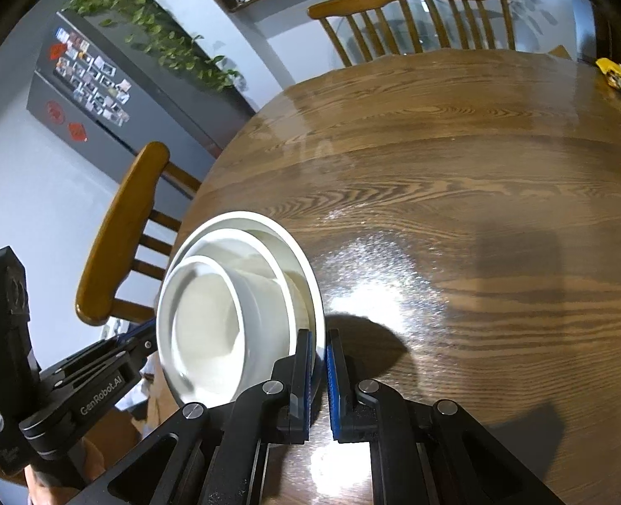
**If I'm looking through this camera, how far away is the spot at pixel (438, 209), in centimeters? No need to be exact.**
Estimated at 23 centimeters.

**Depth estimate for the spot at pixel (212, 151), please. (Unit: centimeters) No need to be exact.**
The spot at pixel (212, 151) sits about 109 centimeters away.

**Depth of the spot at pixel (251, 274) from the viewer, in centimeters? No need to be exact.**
12 centimeters.

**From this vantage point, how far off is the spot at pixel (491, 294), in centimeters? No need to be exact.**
It's 17 centimeters away.

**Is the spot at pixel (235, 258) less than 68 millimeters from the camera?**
Nope.

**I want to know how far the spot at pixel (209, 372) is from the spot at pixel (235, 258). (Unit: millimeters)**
About 71 millimeters apart.

